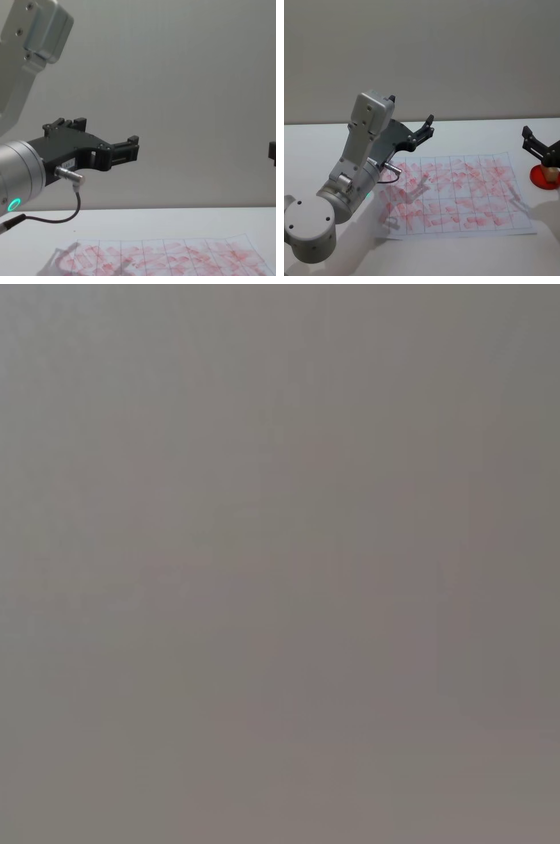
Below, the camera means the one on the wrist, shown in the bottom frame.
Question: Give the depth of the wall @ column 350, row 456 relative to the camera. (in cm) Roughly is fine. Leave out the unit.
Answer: 35

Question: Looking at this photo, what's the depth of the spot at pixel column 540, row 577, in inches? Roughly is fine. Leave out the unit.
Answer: 15

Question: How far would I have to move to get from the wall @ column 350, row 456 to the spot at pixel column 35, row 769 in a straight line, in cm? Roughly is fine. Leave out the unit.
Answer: 16

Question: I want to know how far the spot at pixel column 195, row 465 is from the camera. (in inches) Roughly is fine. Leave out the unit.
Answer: 13

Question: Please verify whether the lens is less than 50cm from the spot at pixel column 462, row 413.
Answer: Yes.

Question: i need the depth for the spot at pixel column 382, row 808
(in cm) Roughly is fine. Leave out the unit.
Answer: 36

